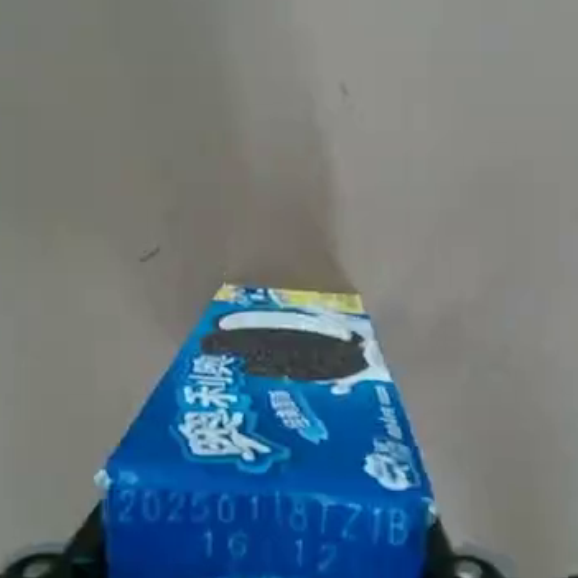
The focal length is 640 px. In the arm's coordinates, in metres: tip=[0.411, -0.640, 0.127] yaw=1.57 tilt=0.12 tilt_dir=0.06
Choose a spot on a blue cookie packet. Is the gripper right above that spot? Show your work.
Blue cookie packet: at (274, 455)
Spot straight below the gripper: (273, 504)
Offset right in the picture ~ 0.003 m
Offset up in the picture ~ 0.029 m
Picture right, in the arm's axes = (cos(yaw), sin(yaw)) = (cos(1.57), sin(1.57)) = (0.001, 1.000)
Picture up, in the arm's axes = (-sin(yaw), cos(yaw)) = (-1.000, 0.001)
Move = offset right * picture right + offset up * picture up = 0.003 * (0.001, 1.000) + 0.029 * (-1.000, 0.001) = (-0.029, 0.003) m
New position = tip + move = (0.411, -0.640) + (-0.029, 0.003) = (0.382, -0.637) m
Distance to move = sqrt((-0.029)**2 + 0.003**2) = 0.029 m
Lined up (within 0.02 m)? 0.029 >= 0.02, so no
